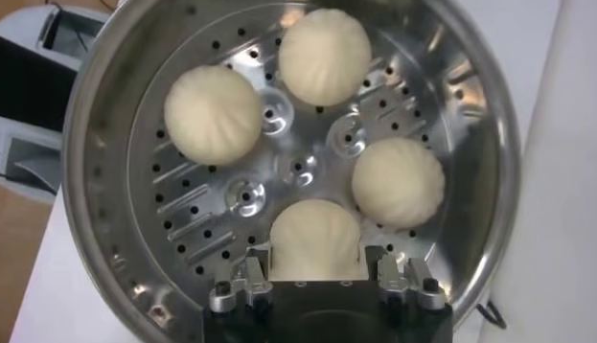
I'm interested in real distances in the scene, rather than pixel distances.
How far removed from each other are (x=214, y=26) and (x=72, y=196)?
6.70 inches

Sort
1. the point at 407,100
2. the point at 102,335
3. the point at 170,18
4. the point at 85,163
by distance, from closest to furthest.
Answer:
1. the point at 85,163
2. the point at 170,18
3. the point at 407,100
4. the point at 102,335

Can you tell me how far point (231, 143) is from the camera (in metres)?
0.232

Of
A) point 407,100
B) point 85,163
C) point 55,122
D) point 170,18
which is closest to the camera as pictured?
point 85,163

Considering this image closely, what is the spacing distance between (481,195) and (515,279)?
0.912 feet

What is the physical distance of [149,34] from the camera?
22.9 centimetres

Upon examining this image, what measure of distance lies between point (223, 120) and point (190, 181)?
0.230 feet

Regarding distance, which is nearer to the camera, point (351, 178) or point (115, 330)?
point (351, 178)

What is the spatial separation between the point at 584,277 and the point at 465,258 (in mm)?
334

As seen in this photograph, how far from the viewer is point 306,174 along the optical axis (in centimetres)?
26.6

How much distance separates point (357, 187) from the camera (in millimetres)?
249

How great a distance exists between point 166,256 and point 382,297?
18.4 cm

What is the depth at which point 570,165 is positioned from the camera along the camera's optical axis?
41.3 centimetres

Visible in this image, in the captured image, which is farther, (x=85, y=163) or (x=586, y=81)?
(x=586, y=81)

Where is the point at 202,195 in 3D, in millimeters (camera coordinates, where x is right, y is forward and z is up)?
(-80, 264, -20)

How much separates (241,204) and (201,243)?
0.152 ft

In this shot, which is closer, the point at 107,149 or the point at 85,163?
the point at 85,163

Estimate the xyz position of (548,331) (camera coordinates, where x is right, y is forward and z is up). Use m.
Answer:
(0.330, 0.404, -0.211)

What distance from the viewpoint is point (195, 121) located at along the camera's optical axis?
0.222m

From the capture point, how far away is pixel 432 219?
0.861 feet

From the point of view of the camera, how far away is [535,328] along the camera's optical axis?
0.404m

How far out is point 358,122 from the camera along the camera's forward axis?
0.268 meters

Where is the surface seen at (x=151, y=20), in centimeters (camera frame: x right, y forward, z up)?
(-10.0, 21.8, 10.3)
